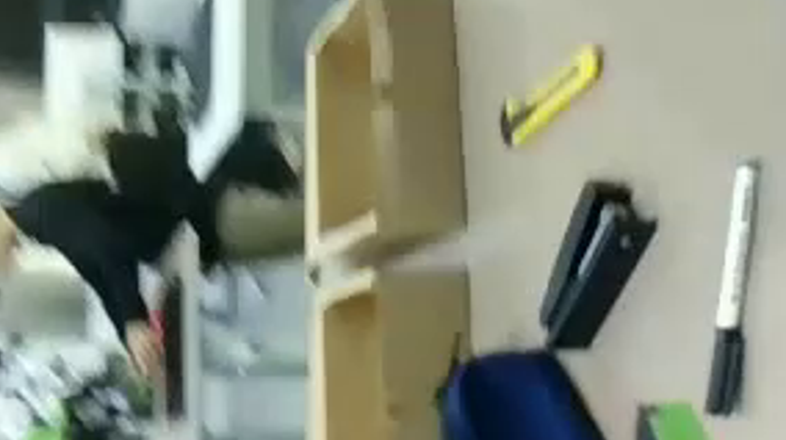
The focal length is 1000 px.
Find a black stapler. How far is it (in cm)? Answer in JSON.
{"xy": [610, 236], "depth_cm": 60.5}
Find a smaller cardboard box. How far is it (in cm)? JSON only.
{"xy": [394, 327], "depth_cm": 82.8}
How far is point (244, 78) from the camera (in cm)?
218.0
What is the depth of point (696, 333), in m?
0.541
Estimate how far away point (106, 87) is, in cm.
538.9
